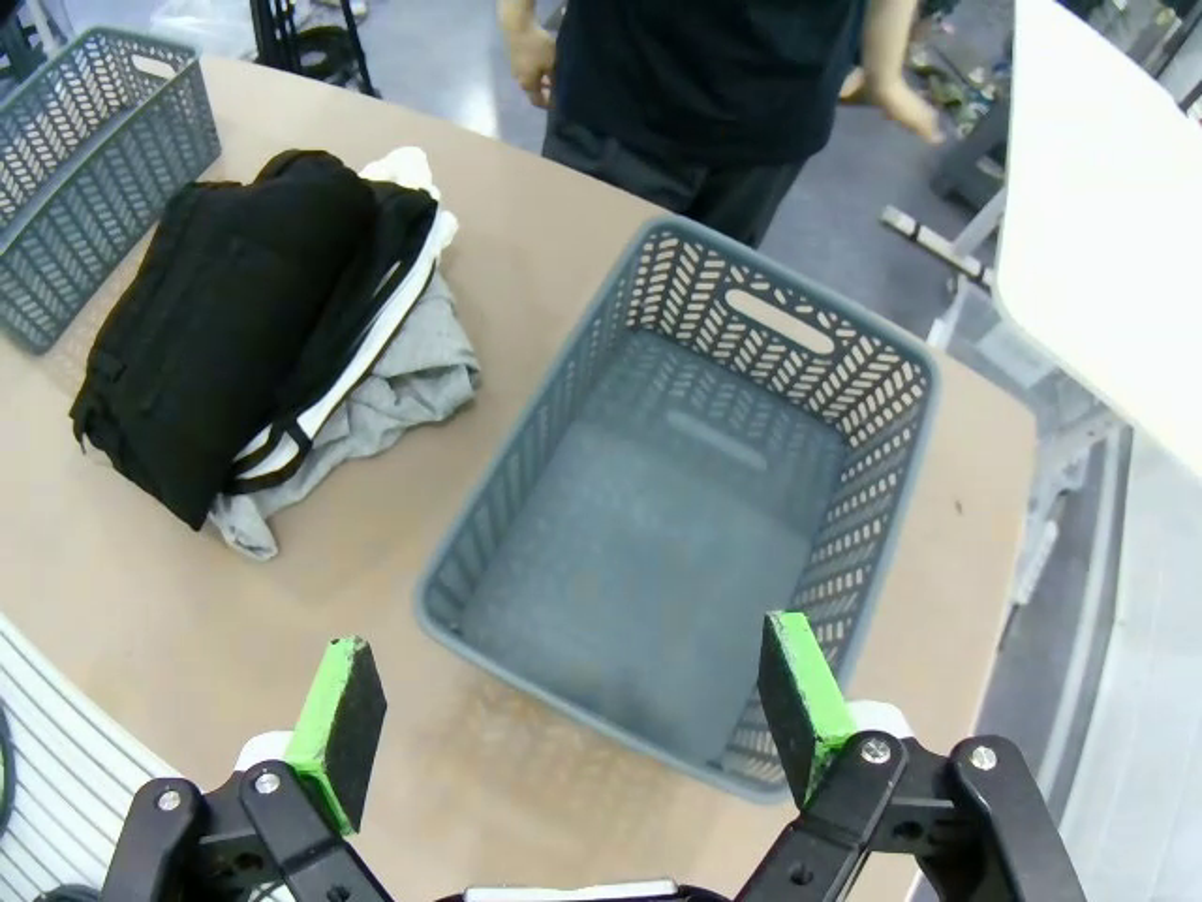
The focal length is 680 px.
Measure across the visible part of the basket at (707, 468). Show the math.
Physical span ≈ 22.1 cm
Opposite edges: (528, 411), (876, 597)
Span in pixels = √((876 − 528)² + (597 − 411)²) = 395 px
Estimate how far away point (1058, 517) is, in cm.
157.1
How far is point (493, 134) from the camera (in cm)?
176.1
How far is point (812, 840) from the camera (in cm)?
7.7
